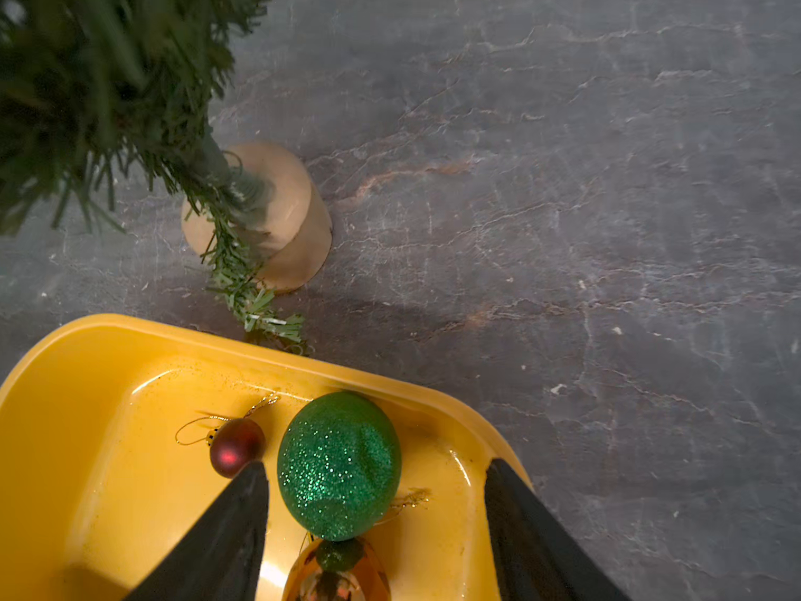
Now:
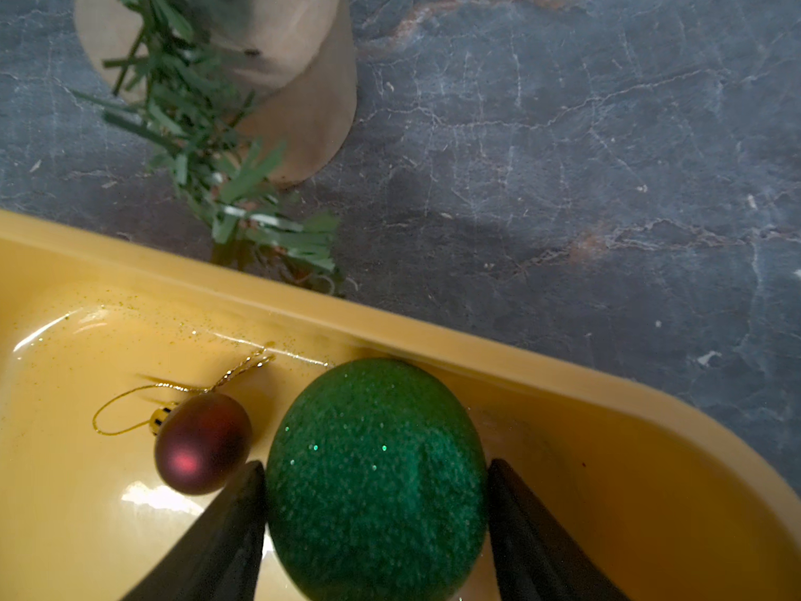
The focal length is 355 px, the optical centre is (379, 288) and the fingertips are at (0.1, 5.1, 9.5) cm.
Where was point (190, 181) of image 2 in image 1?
[235, 305]
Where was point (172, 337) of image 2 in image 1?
[220, 387]
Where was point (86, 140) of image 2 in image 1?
[174, 269]
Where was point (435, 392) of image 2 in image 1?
[370, 408]
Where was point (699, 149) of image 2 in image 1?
[545, 253]
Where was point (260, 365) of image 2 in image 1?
[272, 402]
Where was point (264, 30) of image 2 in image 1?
[272, 221]
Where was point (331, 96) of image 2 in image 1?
[312, 243]
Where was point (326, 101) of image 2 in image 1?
[308, 247]
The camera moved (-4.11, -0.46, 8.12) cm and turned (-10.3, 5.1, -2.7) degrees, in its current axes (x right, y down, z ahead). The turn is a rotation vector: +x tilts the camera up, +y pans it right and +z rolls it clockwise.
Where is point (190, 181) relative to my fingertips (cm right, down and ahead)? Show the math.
Same point in image 1: (235, 305)
Lens distortion: small, but non-square pixels can throw off triangulation
Estimated depth ≈ 8.0 cm
Right of the camera ≈ -4.2 cm
Down from the camera ≈ -2.2 cm
Offset = (right, down, depth) - fingertips = (-4.2, -2.2, 8.0) - (0.1, 5.1, 9.5) = (-4.3, -7.3, -1.5) cm
Between the fingers? no
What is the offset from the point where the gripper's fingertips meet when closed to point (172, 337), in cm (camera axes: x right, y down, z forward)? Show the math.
Same point in image 1: (220, 387)
Lens distortion: small, but non-square pixels can throw off triangulation
Estimated depth ≈ 13.2 cm
Right of the camera = (x - centre x) * depth / focal length = (172 - 379) * 13.2 / 355 = -7.7 cm
Down from the camera = (y - centre y) * depth / focal length = (337 - 288) * 13.2 / 355 = 1.8 cm
Offset = (right, down, depth) - fingertips = (-7.7, 1.8, 13.2) - (0.1, 5.1, 9.5) = (-7.8, -3.3, 3.7) cm
Between the fingers? no
